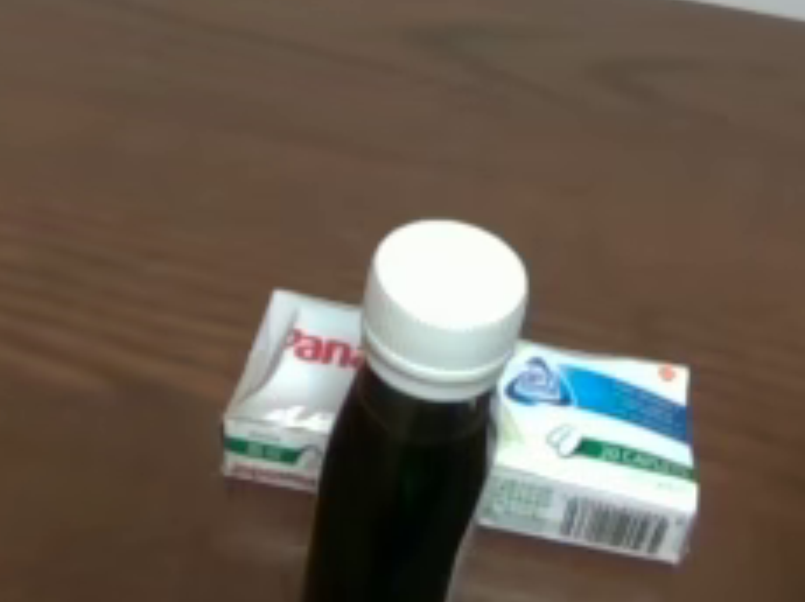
If this photo were printed mirror-reversed across a two-page spread, which page would the Panadol box at [589, 484] be on, left or right? Answer: left
If I add a logo on one half, which half keeps it off the part of the Panadol box at [589, 484], right or left? Answer: left
